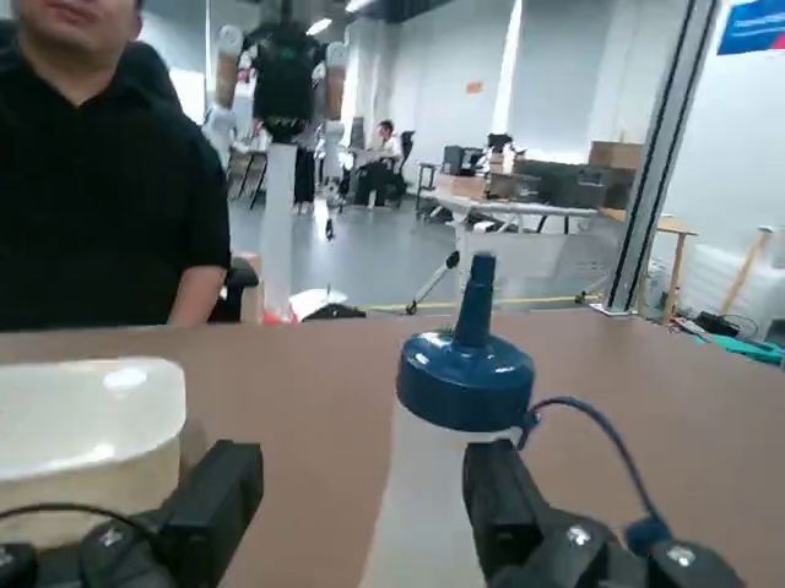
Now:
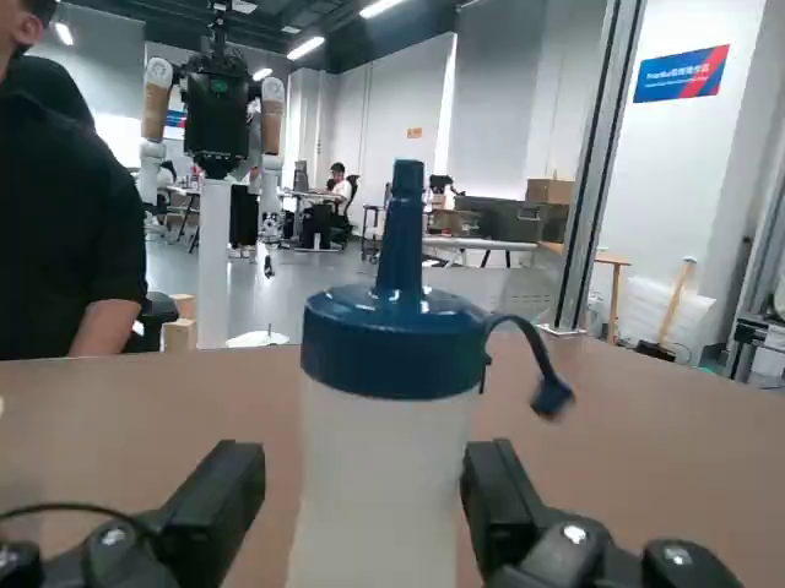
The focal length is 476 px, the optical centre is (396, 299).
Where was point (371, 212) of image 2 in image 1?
[426, 170]
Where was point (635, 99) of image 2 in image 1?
[720, 51]
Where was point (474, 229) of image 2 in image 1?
[532, 194]
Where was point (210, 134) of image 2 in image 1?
[277, 100]
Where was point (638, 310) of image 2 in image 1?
[702, 280]
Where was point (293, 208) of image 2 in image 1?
[349, 165]
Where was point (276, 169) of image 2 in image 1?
[339, 134]
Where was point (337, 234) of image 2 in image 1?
[393, 192]
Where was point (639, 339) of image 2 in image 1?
[701, 311]
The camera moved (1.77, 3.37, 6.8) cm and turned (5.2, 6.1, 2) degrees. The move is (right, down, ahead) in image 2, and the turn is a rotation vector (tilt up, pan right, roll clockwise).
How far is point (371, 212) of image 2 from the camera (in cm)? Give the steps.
In image 1: (426, 170)
Lens distortion: small
Without the rotation = (426, 170) rotated by (-5.2, -6.1, -2) degrees = (371, 215)
Parallax in y = 215 - 212 = 3 px, too small to triangulate
Estimated depth ≈ 646.8 cm
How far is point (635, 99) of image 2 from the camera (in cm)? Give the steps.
In image 1: (720, 51)
Lens distortion: small
Without the rotation = (720, 51) rotated by (-5.2, -6.1, -2) degrees = (632, 107)
Parallax in y = 107 - 99 = 8 px, too small to triangulate
Estimated depth ≈ 339.2 cm
